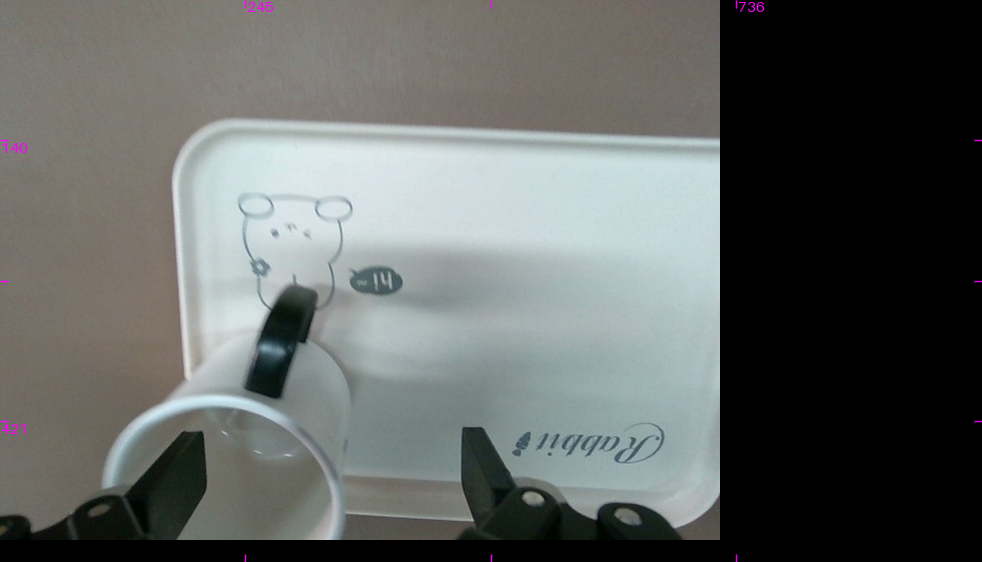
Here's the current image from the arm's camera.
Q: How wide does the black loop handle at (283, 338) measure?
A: 1.5 cm
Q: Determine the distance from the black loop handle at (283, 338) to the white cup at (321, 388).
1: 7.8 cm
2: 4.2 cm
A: 2
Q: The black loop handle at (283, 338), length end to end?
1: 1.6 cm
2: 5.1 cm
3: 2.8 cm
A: 2
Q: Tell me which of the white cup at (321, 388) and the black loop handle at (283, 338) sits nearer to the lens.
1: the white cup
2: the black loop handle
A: 2
